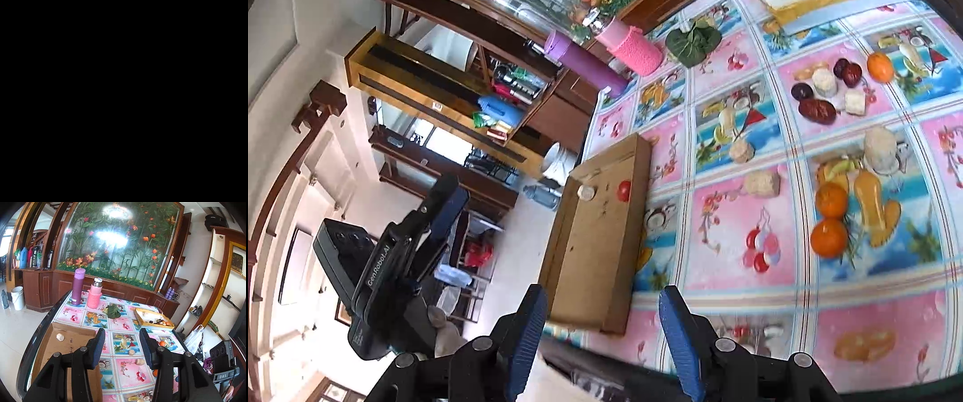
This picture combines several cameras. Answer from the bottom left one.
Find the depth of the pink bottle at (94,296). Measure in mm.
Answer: 546 millimetres
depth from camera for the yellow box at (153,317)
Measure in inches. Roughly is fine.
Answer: 29 inches
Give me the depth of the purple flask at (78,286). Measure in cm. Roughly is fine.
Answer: 51 centimetres
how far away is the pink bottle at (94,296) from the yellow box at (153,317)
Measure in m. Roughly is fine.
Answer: 0.49 metres
